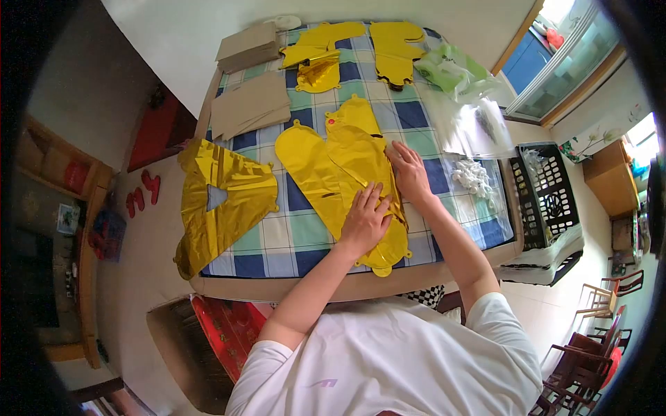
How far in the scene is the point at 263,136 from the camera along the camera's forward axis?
1.608 feet

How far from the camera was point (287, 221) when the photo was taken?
0.448 m

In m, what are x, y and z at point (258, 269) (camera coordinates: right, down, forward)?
(-0.172, 0.137, 0.426)

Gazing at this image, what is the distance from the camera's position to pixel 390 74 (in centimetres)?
53.0

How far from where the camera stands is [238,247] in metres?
0.436

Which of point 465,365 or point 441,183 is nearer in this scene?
point 465,365

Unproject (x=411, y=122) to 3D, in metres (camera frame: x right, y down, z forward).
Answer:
(0.191, -0.217, 0.501)

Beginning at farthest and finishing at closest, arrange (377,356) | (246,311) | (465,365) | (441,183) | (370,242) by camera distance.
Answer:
(246,311), (441,183), (370,242), (377,356), (465,365)

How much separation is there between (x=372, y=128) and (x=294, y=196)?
0.811 ft

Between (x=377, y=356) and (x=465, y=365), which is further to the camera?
(x=377, y=356)

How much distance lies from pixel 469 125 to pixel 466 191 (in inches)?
8.19

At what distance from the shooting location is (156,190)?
1.339 metres

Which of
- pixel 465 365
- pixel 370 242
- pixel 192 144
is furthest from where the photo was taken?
pixel 192 144

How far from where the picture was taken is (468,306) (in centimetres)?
29.8

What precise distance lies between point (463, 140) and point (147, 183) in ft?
7.143

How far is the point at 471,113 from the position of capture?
51.0 centimetres

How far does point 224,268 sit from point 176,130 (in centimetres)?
97.2

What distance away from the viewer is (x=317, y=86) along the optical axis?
0.527 m

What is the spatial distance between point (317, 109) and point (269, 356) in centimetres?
53.8

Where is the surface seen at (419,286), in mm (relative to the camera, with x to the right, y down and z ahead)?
(178, 177, 426)

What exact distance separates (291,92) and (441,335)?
2.116ft

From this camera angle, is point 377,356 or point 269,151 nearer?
point 377,356

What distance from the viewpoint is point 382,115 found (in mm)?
505
